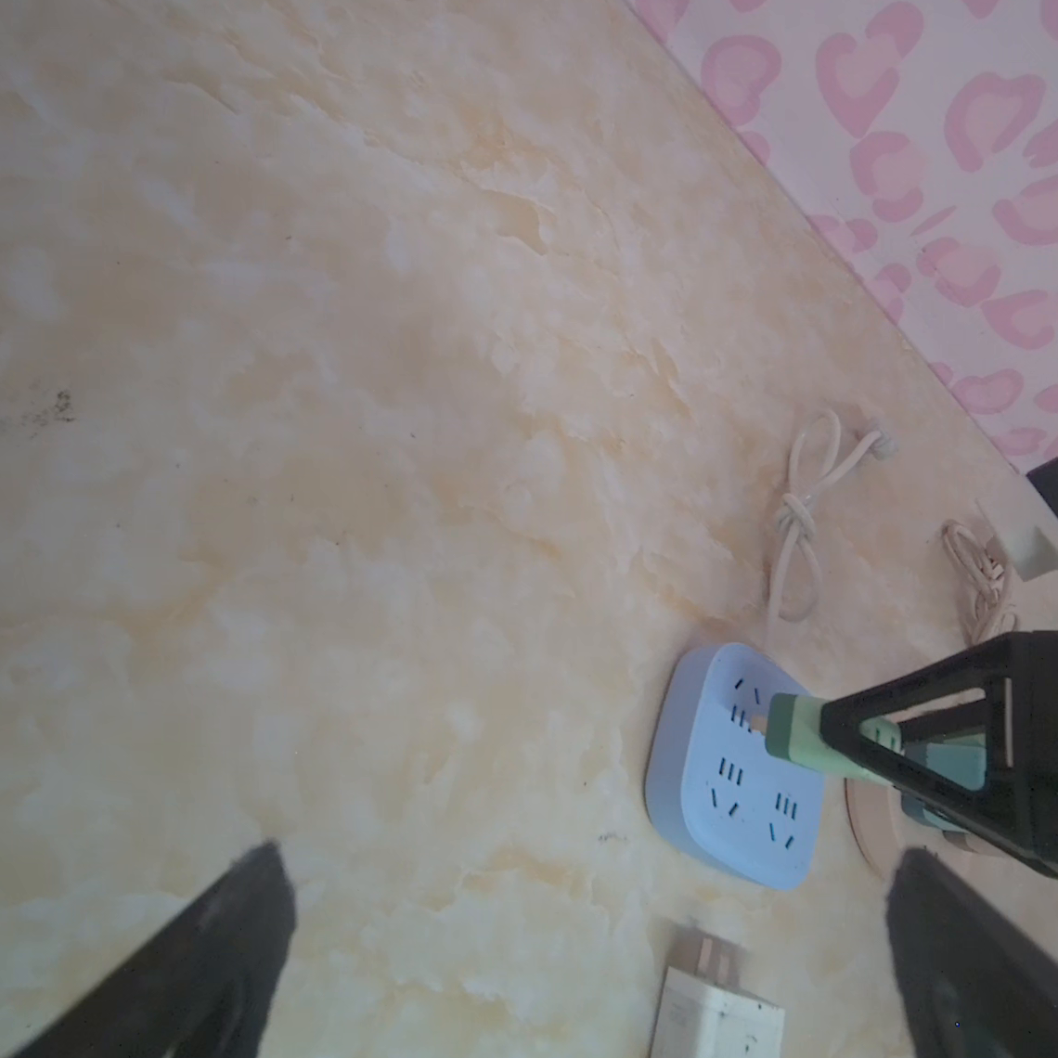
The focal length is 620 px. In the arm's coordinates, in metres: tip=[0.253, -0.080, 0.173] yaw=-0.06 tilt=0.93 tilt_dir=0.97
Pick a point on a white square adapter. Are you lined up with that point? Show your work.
White square adapter: pixel (719, 1025)
Where the gripper would land if lowered straight down: (312, 801)
Gap right in the image ≈ 0.167 m
Gap up in the image ≈ -0.090 m
Image right, in the arm's axes = (cos(yaw), sin(yaw)) = (cos(-0.06), sin(-0.06)) = (0.998, -0.060)
Image up, in the arm's axes = (-sin(yaw), cos(yaw)) = (0.060, 0.998)
Move = gap right × image right + gap up × image up = 0.167 × (0.998, -0.060) + (-0.090) × (0.060, 0.998) = (0.161, -0.100) m
Goal = tip + move = (0.253, -0.080) + (0.161, -0.100) = (0.414, -0.180) m
Length of the move = √(0.161² + (-0.100)²) = 0.190 m
Lined up (within 0.02 m)? 0.190 ≥ 0.02, so no
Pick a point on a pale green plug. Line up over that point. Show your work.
Pale green plug: pixel (800, 740)
Where the gripper would land if lowered straight down: (312, 801)
Gap right in the image ≈ 0.183 m
Gap up in the image ≈ 0.018 m
Image right, in the arm's axes = (cos(yaw), sin(yaw)) = (cos(-0.06), sin(-0.06)) = (0.998, -0.060)
Image up, in the arm's axes = (-sin(yaw), cos(yaw)) = (0.060, 0.998)
Move = gap right × image right + gap up × image up = 0.183 × (0.998, -0.060) + 0.018 × (0.060, 0.998) = (0.184, 0.007) m
Goal = tip + move = (0.253, -0.080) + (0.184, 0.007) = (0.437, -0.073) m
Length of the move = √(0.184² + 0.007²) = 0.184 m
Lined up already (within 0.02 m)? 0.184 ≥ 0.02, so no
